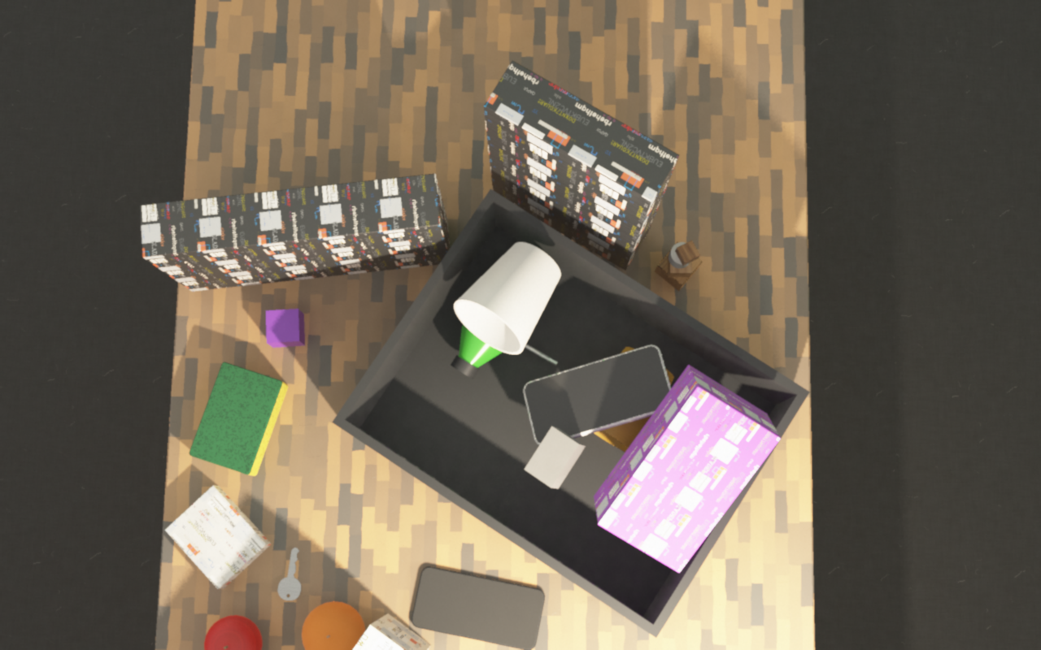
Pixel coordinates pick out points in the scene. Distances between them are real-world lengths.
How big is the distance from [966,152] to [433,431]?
1416mm

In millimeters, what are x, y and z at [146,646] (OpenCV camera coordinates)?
(-668, 575, 2255)

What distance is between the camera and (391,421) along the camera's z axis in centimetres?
143.3

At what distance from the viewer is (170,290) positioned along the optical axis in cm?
235.6

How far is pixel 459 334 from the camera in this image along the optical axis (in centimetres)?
144.8

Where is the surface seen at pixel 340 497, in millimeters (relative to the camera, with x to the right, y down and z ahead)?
(-203, 195, 1422)

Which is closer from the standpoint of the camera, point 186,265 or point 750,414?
point 750,414

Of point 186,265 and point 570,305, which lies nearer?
point 186,265

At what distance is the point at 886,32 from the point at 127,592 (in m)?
1.76

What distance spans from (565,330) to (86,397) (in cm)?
123.0

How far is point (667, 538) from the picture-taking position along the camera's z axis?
1.26m

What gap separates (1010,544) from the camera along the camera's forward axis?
7.456 ft

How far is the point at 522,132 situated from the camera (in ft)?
3.86

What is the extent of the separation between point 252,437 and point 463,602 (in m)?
0.30

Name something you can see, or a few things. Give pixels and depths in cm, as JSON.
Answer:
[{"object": "block", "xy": [687, 253], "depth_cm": 135.9}, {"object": "box", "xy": [218, 537], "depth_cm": 138.8}]

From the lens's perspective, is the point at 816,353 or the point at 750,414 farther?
the point at 816,353

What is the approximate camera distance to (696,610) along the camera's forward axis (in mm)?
1400

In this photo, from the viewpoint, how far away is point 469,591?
1.40 metres
